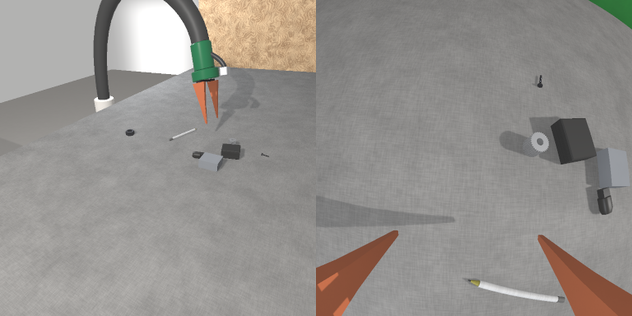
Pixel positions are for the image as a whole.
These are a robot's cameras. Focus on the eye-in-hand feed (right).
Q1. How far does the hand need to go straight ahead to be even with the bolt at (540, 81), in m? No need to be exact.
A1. 0.10 m

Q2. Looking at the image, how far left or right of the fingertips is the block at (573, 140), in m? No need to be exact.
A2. 0.11 m right

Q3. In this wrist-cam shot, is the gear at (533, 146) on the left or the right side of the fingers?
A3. right

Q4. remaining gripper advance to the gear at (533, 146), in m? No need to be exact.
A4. 0.05 m

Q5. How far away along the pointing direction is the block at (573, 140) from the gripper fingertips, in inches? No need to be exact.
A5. 2 in

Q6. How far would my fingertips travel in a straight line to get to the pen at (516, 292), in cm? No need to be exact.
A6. 9 cm

